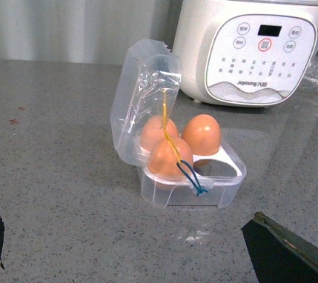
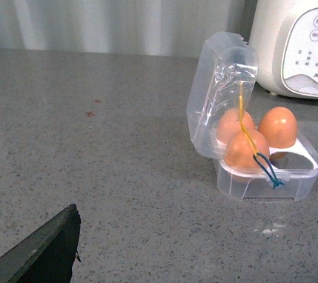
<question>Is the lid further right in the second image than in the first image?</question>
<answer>yes</answer>
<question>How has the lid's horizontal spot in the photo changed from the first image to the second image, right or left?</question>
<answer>right</answer>
